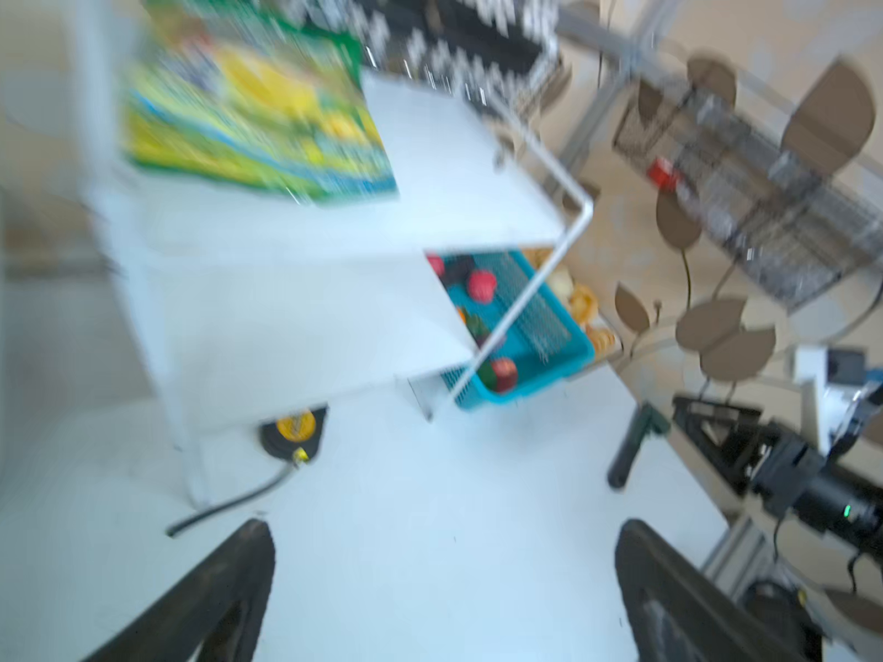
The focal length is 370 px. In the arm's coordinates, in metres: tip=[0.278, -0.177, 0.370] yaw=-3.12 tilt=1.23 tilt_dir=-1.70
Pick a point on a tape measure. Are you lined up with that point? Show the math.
Tape measure: pixel (294, 433)
Spot straight below the gripper: (293, 651)
Error right in the image ≈ -0.049 m
Error up in the image ≈ 0.180 m
Image right, in the arm's axes = (cos(yaw), sin(yaw)) = (cos(-3.12), sin(-3.12)) = (-1.000, -0.022)
Image up, in the arm's axes = (-sin(yaw), cos(yaw)) = (0.022, -1.000)
Move = error right × image right + error up × image up = -0.049 × (-1.000, -0.022) + 0.180 × (0.022, -1.000) = (0.053, -0.179) m
New position = tip + move = (0.278, -0.177) + (0.053, -0.179) = (0.331, -0.356) m
Distance to move = √(0.053² + (-0.179)²) = 0.187 m
Lined up (within 0.02 m)? 0.187 ≥ 0.02, so no
